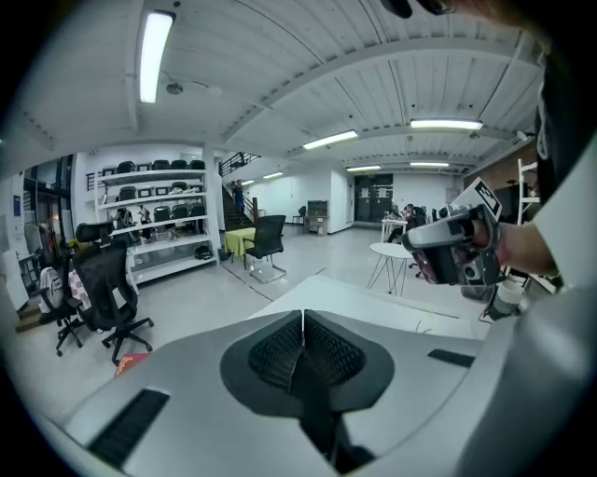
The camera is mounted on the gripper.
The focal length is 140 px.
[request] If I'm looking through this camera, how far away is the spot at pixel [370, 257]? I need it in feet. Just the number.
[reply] 9.8
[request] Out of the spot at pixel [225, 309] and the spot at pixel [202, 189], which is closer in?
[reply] spot at pixel [225, 309]
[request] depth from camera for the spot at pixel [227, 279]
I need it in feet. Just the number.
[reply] 7.0
